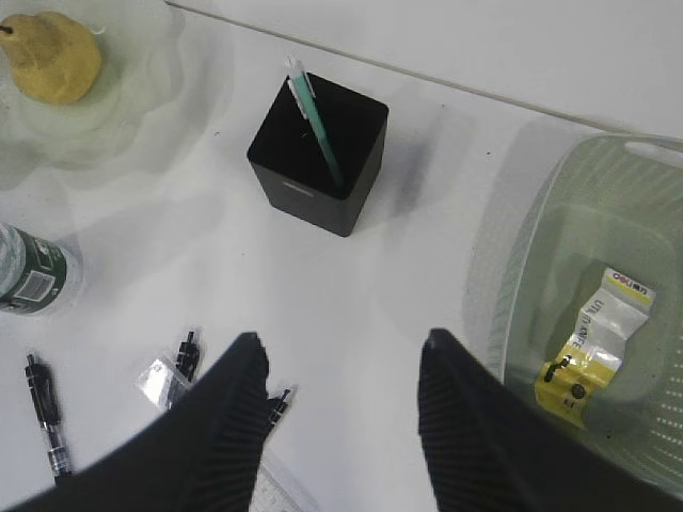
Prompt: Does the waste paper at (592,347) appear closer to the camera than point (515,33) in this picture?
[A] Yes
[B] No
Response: A

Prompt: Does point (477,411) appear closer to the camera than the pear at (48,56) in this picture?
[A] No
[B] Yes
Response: B

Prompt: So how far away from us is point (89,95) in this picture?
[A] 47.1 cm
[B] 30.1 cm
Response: A

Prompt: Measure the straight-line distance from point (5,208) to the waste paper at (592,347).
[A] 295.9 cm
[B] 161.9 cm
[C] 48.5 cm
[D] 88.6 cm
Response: C

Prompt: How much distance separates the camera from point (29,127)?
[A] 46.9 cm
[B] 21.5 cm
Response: A

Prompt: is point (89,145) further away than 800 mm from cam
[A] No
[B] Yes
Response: A

